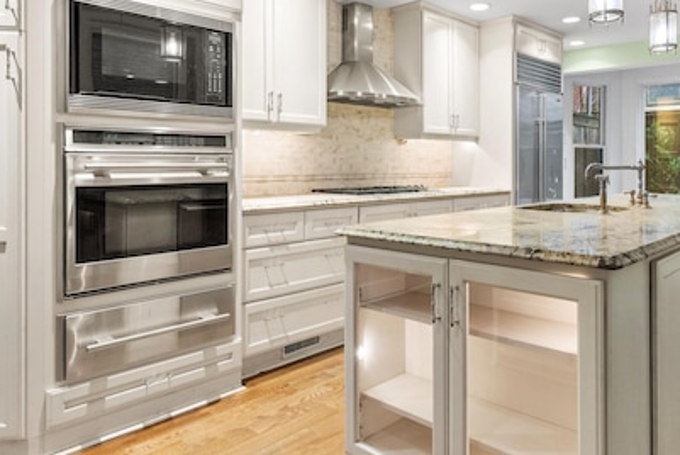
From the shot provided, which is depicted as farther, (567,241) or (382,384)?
(382,384)

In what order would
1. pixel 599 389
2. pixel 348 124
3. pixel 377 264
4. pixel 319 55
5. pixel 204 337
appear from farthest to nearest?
1. pixel 348 124
2. pixel 319 55
3. pixel 204 337
4. pixel 377 264
5. pixel 599 389

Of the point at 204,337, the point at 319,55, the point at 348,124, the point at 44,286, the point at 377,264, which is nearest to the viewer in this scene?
the point at 377,264

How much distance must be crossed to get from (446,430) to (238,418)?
1329 millimetres

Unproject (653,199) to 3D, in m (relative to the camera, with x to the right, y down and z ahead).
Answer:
(1.80, -0.16, 2.88)

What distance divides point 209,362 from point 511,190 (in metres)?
3.12

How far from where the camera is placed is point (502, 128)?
4.84 meters

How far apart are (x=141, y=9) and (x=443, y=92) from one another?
2.81 m

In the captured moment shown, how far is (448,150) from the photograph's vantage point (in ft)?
17.4

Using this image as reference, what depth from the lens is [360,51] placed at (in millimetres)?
4109

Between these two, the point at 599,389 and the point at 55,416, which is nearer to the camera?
the point at 599,389

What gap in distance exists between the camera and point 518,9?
452 cm

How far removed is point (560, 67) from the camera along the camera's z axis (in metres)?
5.43

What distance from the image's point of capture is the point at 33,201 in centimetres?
232

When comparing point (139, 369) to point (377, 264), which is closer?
point (377, 264)

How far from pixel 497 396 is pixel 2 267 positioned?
196 centimetres

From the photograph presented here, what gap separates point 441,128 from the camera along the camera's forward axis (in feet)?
15.2

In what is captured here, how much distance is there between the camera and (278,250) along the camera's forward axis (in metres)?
3.15

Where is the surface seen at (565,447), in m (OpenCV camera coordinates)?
(0.67, 0.64, 1.56)

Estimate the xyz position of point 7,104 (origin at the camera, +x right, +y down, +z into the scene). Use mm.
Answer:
(-1289, -493, 2261)

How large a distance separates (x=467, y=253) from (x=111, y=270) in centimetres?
166

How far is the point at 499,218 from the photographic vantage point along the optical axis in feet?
6.69

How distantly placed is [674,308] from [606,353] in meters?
0.50
